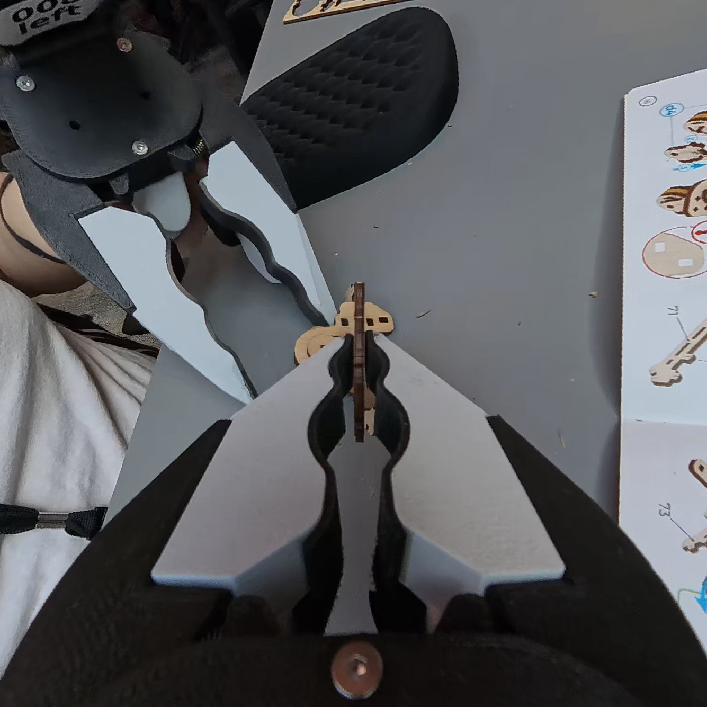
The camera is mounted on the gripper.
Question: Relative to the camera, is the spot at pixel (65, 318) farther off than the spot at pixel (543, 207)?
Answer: yep

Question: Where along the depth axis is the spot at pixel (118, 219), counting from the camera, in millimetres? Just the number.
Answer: 178

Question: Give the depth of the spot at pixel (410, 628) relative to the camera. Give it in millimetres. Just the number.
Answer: 146

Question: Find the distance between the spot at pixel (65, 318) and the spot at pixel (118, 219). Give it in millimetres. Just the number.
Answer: 273

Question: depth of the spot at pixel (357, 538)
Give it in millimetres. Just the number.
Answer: 170

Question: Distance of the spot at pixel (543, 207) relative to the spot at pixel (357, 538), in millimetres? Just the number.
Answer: 164

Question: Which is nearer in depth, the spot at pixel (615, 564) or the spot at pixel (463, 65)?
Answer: spot at pixel (615, 564)

